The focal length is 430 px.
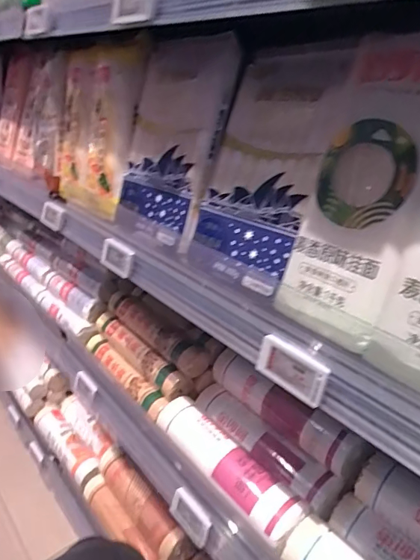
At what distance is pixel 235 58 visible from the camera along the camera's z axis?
509 millimetres

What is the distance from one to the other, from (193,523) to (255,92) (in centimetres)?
54.5

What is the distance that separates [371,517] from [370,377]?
25.4 centimetres

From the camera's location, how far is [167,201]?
1.820ft

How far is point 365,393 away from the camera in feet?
1.13

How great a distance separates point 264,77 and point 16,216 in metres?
0.99

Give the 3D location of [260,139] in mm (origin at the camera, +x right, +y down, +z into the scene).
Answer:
(55, -155, 468)

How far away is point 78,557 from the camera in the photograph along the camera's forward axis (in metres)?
0.42

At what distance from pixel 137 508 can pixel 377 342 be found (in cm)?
60.2

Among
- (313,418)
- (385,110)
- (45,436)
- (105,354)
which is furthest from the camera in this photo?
(45,436)

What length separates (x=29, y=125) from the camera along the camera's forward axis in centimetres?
81.9

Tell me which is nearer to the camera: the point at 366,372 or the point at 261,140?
the point at 366,372

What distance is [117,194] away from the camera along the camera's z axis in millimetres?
631

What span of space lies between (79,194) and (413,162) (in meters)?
0.55

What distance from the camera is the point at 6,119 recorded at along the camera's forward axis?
0.91 m

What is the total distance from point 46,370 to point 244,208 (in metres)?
0.80

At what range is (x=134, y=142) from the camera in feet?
2.06

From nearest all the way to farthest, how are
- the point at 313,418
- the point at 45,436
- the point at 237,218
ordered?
the point at 237,218, the point at 313,418, the point at 45,436

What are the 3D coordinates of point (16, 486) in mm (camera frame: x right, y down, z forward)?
(-567, 606, 1248)

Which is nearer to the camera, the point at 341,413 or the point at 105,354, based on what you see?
the point at 341,413

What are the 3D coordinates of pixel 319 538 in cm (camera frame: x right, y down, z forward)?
(11.8, 27.8, 45.7)

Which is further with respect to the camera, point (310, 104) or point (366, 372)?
point (310, 104)

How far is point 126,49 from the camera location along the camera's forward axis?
0.60 meters
